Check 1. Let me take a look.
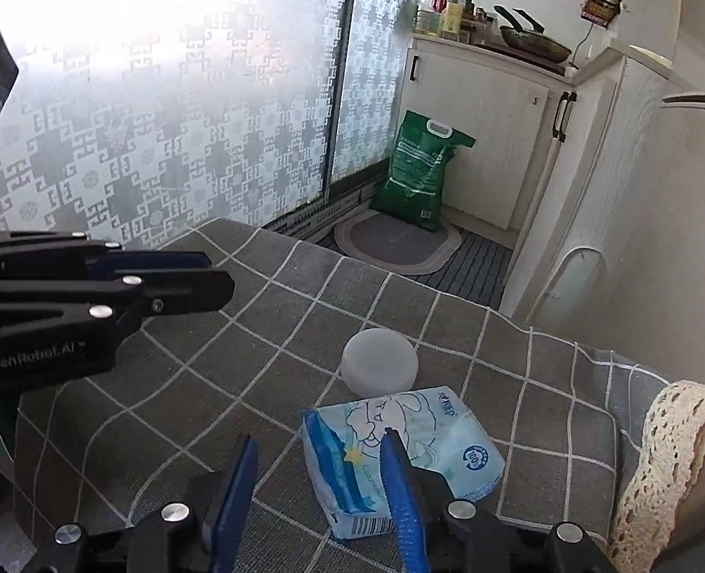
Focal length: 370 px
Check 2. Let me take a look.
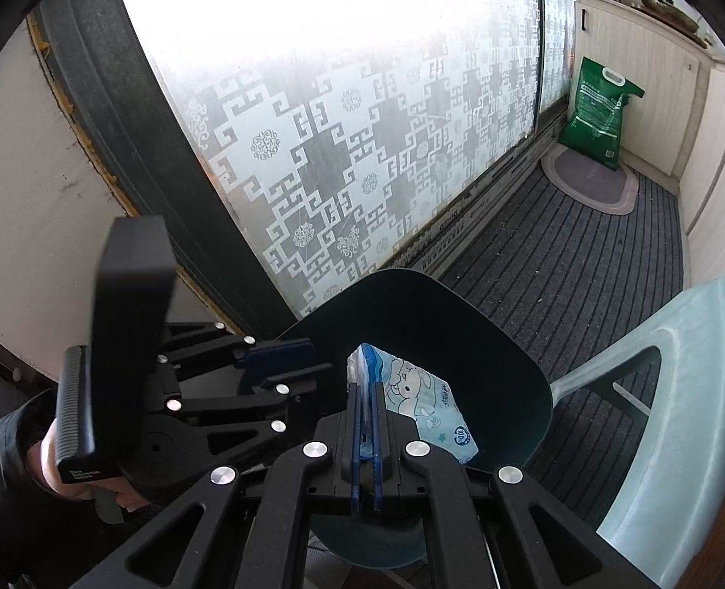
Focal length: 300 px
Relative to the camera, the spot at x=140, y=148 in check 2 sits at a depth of 14.3 cm.
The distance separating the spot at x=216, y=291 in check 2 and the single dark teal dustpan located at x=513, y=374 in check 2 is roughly 28.2 cm.
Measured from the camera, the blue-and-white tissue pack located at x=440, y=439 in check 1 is 14.2 cm away.
